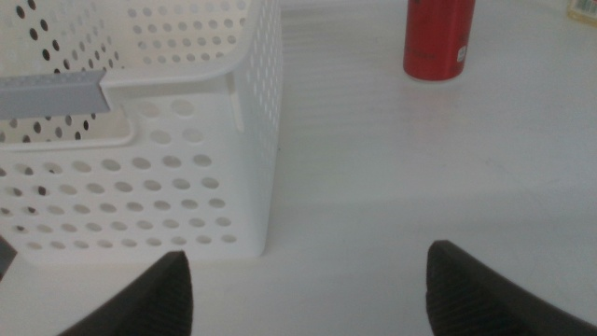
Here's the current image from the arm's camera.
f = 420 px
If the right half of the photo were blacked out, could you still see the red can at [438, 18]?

no

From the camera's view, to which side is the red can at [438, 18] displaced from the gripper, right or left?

right

